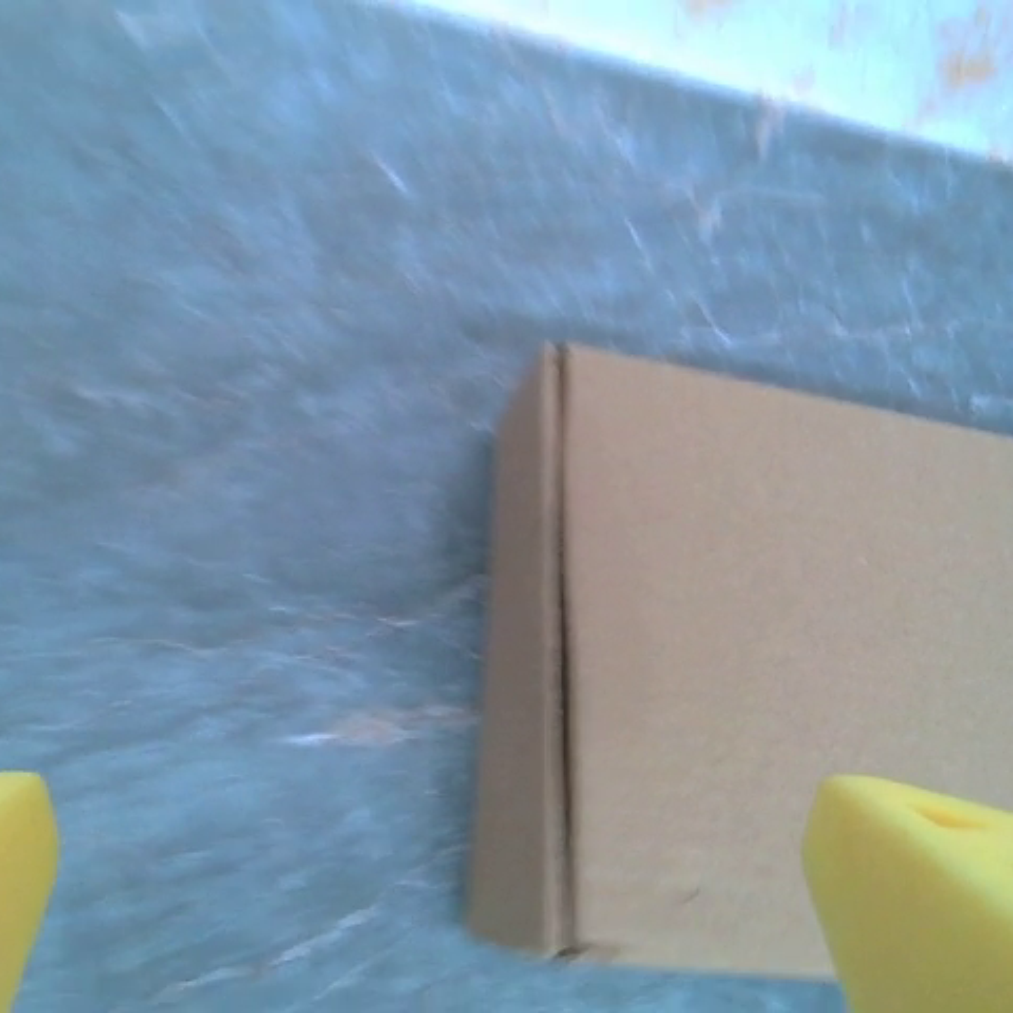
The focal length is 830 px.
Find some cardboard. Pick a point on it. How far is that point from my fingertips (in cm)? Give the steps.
Where the fingertips would meet: pixel (428, 815), depth ≈ 9.4 cm
Cardboard: pixel (762, 591), depth ≈ 22.5 cm
Ahead = object depth - fingertip depth = 22.5 - 9.4 = 13.1 cm
Right of the fingertips ≈ 9.2 cm
Down from the fingertips ≈ -1.2 cm
Total distance = √(ahead² + right² + down²) = √(13.1² + 9.2² + (-1.2)²) = 16.1 cm
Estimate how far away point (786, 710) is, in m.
0.213
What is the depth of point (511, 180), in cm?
33.6
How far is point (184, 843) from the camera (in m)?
0.218
